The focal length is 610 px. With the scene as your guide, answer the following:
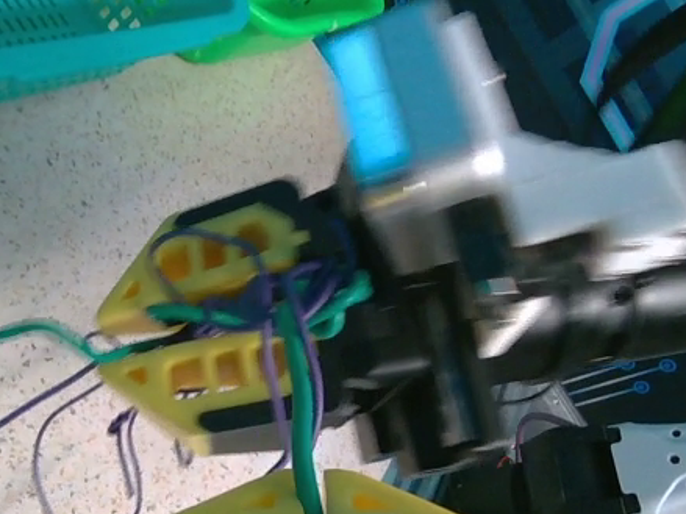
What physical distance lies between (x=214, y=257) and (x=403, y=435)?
2.86 inches

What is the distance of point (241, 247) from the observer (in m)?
0.164

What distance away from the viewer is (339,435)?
0.450 m

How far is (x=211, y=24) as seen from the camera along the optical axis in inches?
14.25

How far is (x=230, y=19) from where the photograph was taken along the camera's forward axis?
1.245 ft

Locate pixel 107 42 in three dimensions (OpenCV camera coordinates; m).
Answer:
(-0.115, -0.104, 0.292)

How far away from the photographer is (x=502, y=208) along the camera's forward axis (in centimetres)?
10.2

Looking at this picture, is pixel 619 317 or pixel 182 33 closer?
pixel 619 317

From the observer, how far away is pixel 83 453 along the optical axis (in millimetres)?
304

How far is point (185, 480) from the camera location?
34.1cm

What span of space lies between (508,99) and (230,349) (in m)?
0.594

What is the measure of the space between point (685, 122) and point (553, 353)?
0.072m

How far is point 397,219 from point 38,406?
265 millimetres

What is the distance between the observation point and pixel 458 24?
0.112 meters

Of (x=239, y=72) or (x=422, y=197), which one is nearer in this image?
(x=422, y=197)

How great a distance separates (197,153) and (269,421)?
34.9 cm

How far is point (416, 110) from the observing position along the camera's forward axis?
0.106 metres

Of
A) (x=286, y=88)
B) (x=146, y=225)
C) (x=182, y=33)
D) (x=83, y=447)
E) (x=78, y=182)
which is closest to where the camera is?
(x=83, y=447)

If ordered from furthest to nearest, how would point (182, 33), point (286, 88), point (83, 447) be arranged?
point (286, 88)
point (182, 33)
point (83, 447)

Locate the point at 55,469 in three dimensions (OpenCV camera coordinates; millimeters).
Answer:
(-143, 106, 290)

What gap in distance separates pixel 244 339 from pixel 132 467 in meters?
0.210

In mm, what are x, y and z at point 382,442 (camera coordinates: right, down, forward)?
(12, 55, 180)

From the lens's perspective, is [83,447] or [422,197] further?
[83,447]
